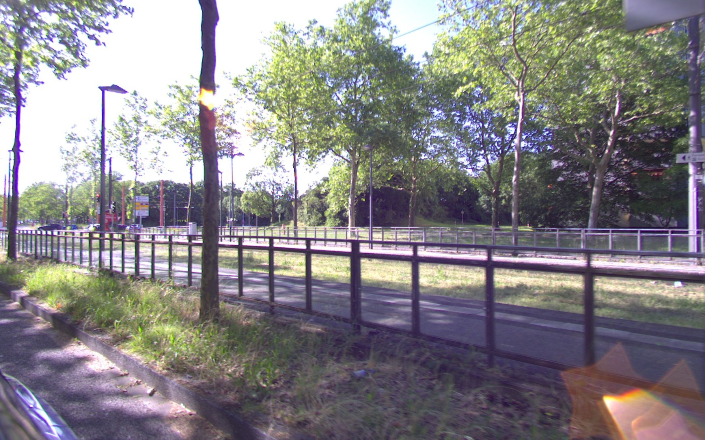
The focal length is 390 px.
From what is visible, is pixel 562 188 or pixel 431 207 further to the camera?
pixel 431 207

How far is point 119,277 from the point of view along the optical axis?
8.49 metres

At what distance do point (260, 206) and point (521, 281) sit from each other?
59253 millimetres

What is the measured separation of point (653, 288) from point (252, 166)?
6340 cm

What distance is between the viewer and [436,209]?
6018cm

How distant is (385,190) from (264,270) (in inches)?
1534

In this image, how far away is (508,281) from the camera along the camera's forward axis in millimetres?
9433

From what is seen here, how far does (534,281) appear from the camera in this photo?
9.09 m

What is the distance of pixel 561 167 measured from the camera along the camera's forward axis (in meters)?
35.4

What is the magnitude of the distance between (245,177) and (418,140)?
36053 mm

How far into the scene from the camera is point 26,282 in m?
8.83

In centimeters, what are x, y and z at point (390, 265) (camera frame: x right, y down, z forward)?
(126, 147, 1312)

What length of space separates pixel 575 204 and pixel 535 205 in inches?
219

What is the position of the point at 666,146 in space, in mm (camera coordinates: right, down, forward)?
(24582, -5614, 30605)

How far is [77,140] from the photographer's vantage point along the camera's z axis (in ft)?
164

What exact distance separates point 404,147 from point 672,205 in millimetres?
19415

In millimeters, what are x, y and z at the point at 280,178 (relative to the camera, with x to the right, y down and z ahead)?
(-11951, -6753, 65174)

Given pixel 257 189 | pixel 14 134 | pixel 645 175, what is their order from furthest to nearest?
pixel 257 189 → pixel 645 175 → pixel 14 134

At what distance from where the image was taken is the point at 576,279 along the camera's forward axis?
31.6ft

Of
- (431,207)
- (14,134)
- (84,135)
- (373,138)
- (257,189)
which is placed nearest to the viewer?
(14,134)

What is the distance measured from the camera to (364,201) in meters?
50.1

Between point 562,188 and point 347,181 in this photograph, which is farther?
point 347,181
